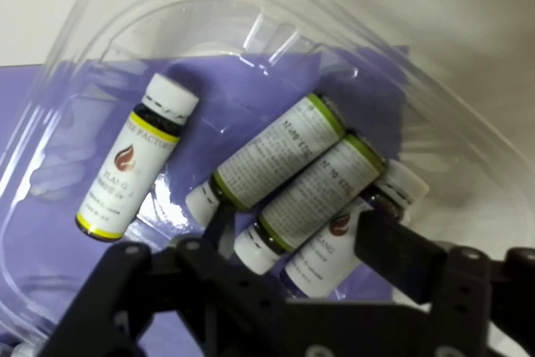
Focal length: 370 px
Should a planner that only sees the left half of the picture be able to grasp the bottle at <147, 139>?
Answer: yes
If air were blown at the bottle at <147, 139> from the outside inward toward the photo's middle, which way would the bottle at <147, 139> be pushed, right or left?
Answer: right
